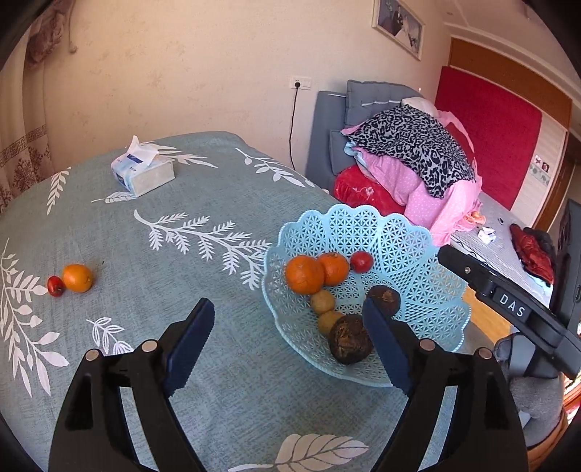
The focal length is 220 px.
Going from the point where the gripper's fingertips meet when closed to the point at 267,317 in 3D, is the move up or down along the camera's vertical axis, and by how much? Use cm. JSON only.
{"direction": "down", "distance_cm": 4.2}

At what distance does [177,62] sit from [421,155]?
1.440 metres

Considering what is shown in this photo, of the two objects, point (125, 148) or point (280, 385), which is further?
point (125, 148)

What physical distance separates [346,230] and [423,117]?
5.350 feet

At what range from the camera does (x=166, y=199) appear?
13.11 inches

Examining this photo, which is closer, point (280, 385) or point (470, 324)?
point (280, 385)

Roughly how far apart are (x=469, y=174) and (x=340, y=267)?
143.2 centimetres

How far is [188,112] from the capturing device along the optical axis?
99.3cm

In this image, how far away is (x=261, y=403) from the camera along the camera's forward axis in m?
0.144

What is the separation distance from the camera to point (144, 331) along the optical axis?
17.3 cm

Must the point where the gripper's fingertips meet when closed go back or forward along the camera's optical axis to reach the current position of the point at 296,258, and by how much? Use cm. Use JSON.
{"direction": "forward", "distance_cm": 8.7}

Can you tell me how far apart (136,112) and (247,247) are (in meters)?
1.108

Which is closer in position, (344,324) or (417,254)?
(344,324)

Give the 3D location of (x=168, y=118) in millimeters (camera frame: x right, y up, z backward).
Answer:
(-638, 648, -946)

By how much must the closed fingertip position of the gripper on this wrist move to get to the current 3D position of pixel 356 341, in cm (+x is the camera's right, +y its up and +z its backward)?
(5.2, -4.2, -2.1)

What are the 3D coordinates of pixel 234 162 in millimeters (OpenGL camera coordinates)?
(-118, 173, -468)

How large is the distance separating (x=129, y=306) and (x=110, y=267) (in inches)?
2.93

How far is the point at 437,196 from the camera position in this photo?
1.036 metres

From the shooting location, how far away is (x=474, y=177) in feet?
3.689

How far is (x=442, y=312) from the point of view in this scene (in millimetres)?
186

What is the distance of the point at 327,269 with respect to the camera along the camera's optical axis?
0.228 m

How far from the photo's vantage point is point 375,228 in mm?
277

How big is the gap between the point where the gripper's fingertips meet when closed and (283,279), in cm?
8.3

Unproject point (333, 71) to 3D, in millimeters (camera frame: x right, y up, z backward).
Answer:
(349, 1296, -1341)

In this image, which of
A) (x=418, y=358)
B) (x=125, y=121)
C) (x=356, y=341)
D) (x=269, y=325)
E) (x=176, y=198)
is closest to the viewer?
(x=418, y=358)

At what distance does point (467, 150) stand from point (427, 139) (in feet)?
3.633

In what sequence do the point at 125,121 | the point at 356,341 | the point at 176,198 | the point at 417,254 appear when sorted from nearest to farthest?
the point at 356,341 < the point at 417,254 < the point at 176,198 < the point at 125,121
